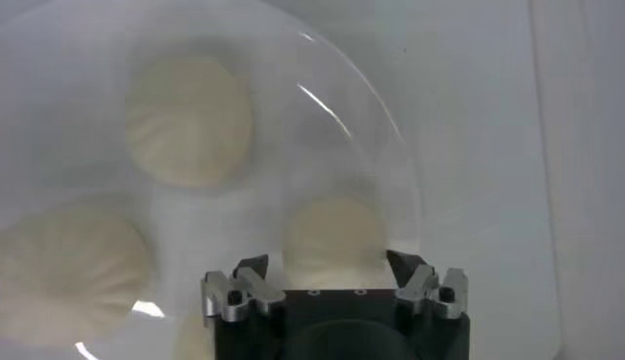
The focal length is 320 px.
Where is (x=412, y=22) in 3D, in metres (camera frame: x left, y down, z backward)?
(-0.082, -0.137, -0.268)

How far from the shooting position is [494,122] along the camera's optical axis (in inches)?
11.82

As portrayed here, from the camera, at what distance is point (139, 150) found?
0.20 m

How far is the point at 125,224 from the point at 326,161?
142mm

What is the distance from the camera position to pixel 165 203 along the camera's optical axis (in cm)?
21.2

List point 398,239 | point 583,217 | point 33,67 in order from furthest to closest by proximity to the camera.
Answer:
point 583,217
point 398,239
point 33,67

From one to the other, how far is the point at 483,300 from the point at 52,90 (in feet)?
1.23

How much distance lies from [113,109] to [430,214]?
0.824 feet

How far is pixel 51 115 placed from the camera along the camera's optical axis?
188 mm

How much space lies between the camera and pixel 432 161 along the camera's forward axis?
28.0cm

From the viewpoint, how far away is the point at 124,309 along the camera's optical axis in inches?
7.97

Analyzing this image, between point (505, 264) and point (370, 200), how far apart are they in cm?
16.9

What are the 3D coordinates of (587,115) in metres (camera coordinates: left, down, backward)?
(-0.247, -0.063, -0.288)

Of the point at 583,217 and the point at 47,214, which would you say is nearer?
the point at 47,214

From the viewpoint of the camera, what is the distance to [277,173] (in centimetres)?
23.4

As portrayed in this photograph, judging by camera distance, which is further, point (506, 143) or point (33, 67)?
point (506, 143)

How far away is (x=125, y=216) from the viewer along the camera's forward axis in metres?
0.20

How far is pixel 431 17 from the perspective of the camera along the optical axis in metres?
0.27

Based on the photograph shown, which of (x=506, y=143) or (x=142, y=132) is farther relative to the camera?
(x=506, y=143)

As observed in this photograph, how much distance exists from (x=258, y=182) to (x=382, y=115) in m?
0.10

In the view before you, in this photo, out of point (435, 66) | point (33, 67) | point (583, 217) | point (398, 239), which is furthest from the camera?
point (583, 217)

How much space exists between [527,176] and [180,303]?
0.33 m

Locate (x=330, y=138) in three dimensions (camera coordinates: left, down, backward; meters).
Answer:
(-0.012, -0.035, -0.239)
